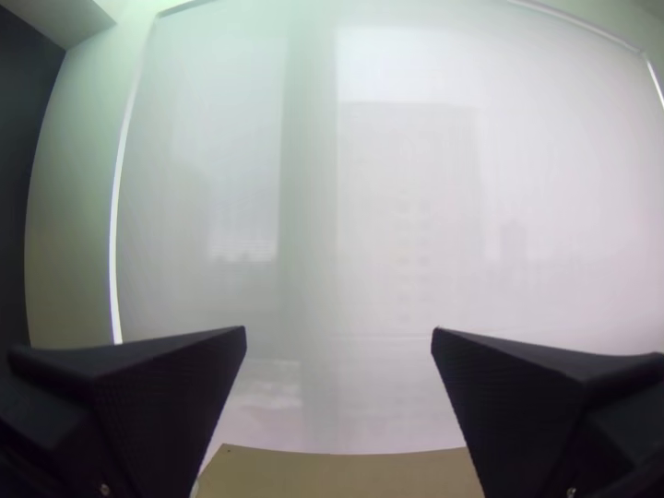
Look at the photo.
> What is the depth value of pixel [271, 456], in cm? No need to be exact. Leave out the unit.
51
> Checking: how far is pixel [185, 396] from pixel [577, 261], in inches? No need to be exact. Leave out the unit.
35
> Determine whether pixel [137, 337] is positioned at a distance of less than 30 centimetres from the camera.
No.
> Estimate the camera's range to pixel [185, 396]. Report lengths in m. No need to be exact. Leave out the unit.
0.07
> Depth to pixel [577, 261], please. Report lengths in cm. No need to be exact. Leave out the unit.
64
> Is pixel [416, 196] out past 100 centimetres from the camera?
No.
